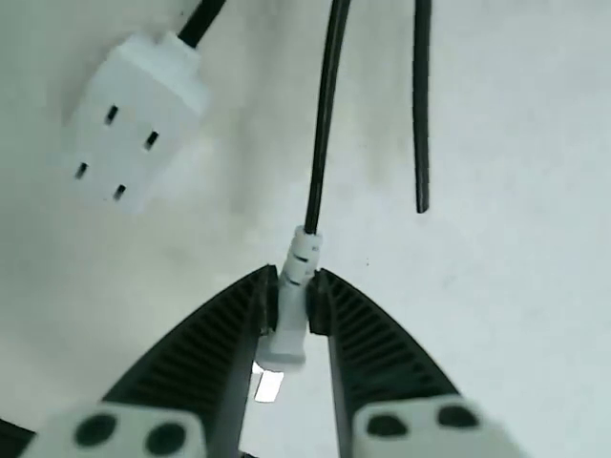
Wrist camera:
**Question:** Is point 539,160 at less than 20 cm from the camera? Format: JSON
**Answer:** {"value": true}

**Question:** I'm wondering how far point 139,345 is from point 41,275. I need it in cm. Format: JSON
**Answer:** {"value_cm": 5.3}

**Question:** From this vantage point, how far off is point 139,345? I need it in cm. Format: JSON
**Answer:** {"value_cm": 20.3}

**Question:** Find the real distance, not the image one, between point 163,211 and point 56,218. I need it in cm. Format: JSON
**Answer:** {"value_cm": 4.3}

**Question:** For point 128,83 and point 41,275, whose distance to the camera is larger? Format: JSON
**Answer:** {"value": "point 41,275"}

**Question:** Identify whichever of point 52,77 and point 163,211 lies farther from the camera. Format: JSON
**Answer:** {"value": "point 163,211"}

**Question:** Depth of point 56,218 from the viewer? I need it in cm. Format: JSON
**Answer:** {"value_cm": 16.7}

